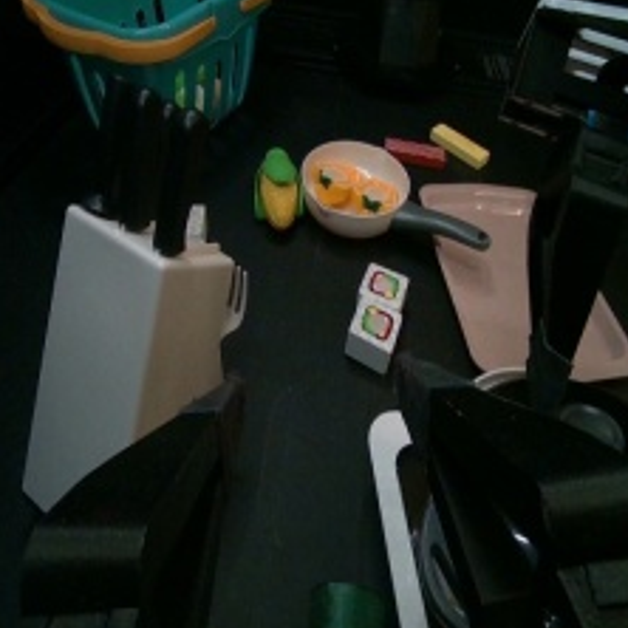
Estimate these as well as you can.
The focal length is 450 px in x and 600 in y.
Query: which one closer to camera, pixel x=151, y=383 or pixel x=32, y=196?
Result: pixel x=151, y=383
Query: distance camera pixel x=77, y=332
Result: Its depth is about 25.3 centimeters.
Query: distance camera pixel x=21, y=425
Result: I'd say 33.8 centimeters.
